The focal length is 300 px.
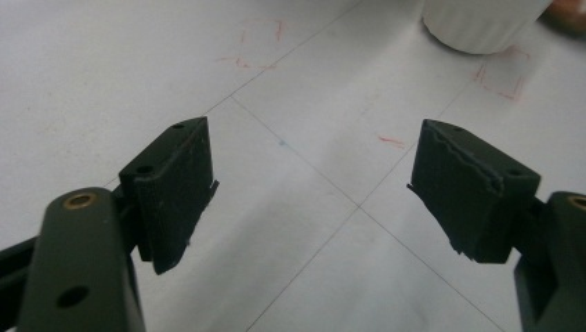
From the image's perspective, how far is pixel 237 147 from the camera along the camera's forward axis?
0.154 meters

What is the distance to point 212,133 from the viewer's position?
0.157m

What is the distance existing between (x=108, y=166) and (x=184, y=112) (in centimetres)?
4.6

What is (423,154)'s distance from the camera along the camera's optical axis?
9.9cm

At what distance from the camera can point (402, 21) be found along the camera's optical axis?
0.202 metres

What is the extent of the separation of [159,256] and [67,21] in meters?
0.195

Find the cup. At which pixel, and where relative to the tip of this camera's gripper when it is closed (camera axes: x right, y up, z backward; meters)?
(484, 24), offset (0.101, 0.074, -0.057)

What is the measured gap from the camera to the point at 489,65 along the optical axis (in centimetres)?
18.6

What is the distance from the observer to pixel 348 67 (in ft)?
0.597

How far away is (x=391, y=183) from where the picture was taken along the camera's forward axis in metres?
0.148

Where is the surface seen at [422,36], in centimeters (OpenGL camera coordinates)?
(8.5, 8.5, -19.6)

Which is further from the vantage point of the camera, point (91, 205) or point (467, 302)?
point (467, 302)

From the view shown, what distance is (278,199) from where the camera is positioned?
142 millimetres

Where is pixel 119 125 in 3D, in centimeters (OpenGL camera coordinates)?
(-9.1, 2.2, -15.6)

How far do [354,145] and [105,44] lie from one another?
0.162m

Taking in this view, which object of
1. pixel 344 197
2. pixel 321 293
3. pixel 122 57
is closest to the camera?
pixel 321 293

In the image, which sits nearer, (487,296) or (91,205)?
(91,205)

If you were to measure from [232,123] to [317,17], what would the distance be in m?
0.099
